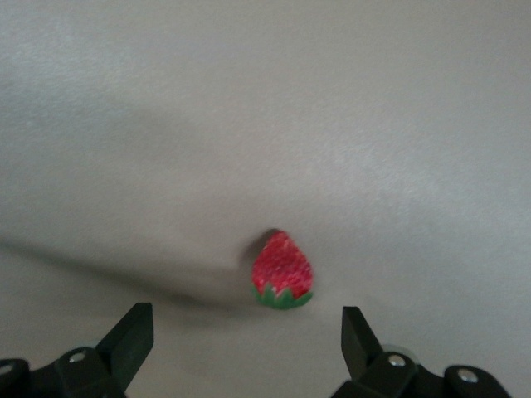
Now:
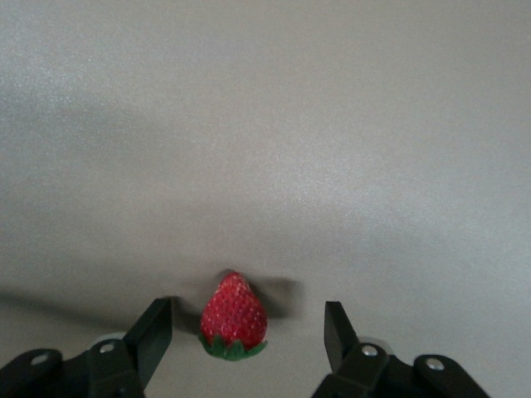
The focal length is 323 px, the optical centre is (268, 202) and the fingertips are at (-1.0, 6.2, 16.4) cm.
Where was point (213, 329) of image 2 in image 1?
[264, 279]
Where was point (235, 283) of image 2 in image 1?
[282, 240]
